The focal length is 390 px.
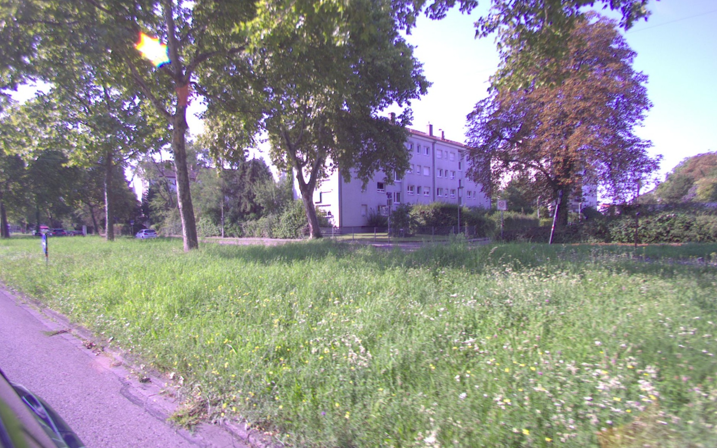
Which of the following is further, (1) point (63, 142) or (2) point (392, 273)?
(1) point (63, 142)

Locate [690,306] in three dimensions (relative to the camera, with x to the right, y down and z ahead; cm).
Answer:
(375, 91, 440)

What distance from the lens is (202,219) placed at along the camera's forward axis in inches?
2066

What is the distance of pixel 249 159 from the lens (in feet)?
147

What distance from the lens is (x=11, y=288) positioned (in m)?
9.03

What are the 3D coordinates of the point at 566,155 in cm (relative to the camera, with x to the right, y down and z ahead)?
(1264, -404, 2367)

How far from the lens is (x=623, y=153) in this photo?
22317 millimetres

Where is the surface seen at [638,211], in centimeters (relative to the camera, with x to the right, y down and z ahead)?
(1592, -71, 2220)

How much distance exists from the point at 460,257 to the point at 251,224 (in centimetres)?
3868

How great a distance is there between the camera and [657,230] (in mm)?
19819

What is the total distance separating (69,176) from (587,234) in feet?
185

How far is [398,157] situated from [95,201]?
69.0 meters

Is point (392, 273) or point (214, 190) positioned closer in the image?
point (392, 273)

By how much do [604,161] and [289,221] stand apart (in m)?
27.2

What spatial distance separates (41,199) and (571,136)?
164 ft

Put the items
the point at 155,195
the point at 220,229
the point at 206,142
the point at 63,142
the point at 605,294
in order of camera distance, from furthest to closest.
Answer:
the point at 155,195 → the point at 220,229 → the point at 206,142 → the point at 63,142 → the point at 605,294

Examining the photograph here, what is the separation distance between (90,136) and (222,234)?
29532 mm

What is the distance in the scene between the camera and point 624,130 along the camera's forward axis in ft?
77.4

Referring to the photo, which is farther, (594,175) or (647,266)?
(594,175)

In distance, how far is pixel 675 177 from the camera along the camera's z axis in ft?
177

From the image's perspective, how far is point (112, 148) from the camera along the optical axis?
19.3 metres

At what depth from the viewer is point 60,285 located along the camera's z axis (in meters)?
7.84

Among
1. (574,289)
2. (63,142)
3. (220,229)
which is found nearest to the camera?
(574,289)
